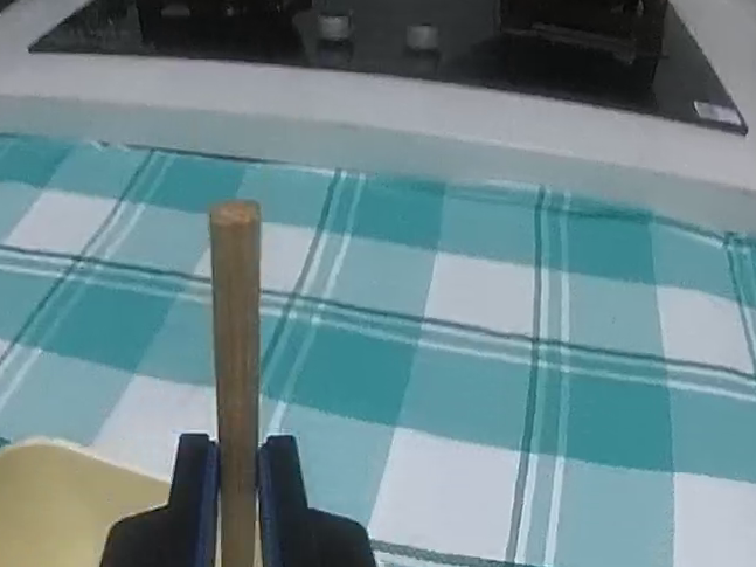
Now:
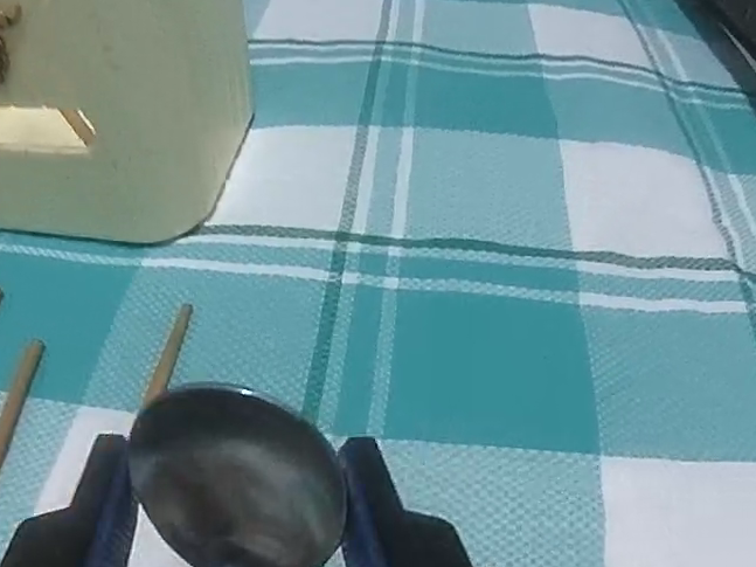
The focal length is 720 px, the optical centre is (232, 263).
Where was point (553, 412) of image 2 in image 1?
out of view
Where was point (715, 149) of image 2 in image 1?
out of view
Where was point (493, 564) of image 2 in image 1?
out of view
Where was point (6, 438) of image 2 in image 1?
out of view
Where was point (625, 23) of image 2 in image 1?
out of view
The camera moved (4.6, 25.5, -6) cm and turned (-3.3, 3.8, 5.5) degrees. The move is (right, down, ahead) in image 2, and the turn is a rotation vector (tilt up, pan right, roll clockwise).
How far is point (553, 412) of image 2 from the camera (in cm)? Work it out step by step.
Same point in image 1: out of view, so can't triangulate
Depth by eye ≈ 22.0 cm
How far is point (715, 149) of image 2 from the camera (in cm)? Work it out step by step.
Same point in image 1: out of view, so can't triangulate
Depth by eye ≈ 31.5 cm
